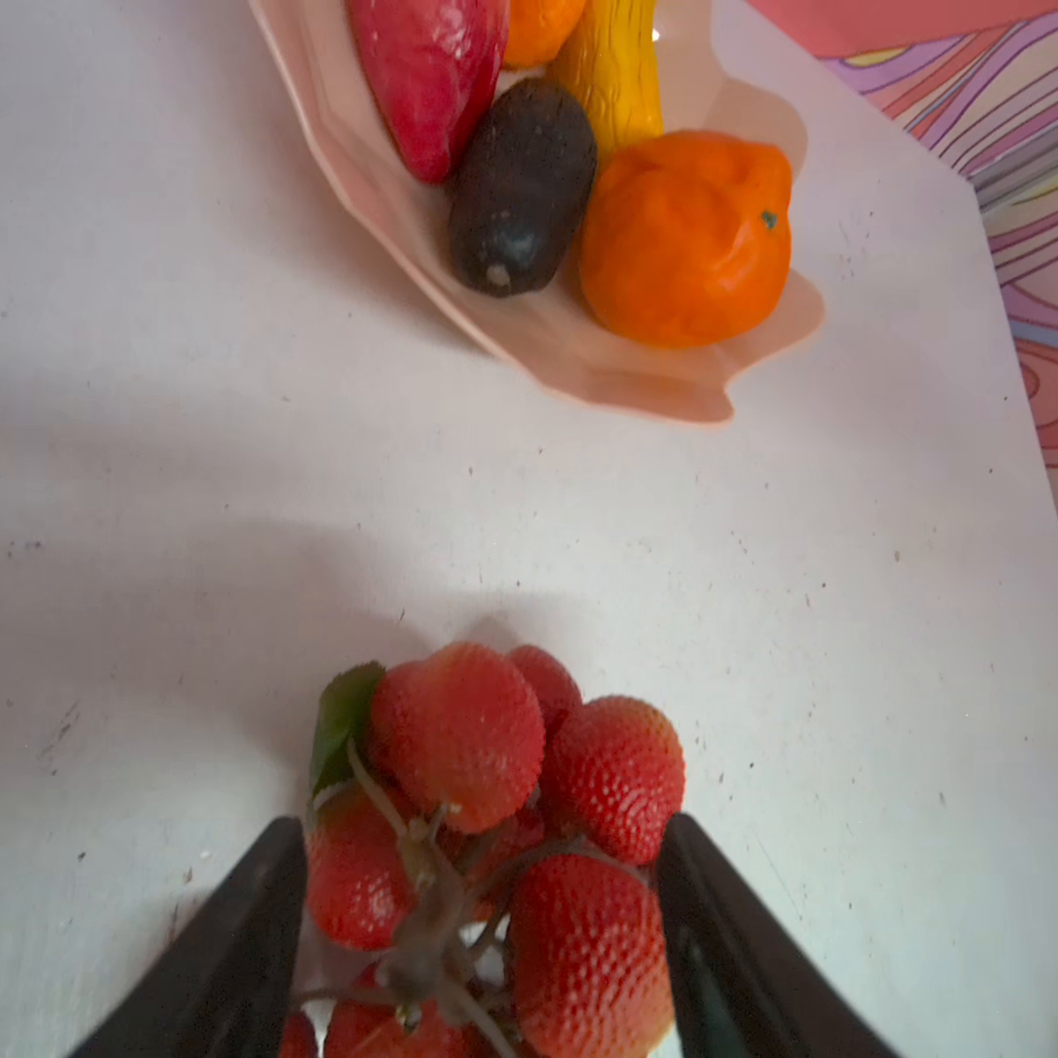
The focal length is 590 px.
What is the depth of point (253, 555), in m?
0.180
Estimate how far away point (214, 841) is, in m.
0.160
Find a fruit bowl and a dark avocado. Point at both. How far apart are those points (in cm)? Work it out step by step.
Fruit bowl: at (676, 380), depth ≈ 22.8 cm
Dark avocado: at (530, 163), depth ≈ 20.4 cm
Difference across the image ≈ 8.7 cm
Depth difference = 22.8 − 20.4 = 2.4 cm
Straight-line distance = √(difference across the image² + depth difference²) = √(8.7² + 2.4²) = 9.0 cm
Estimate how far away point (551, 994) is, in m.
0.121
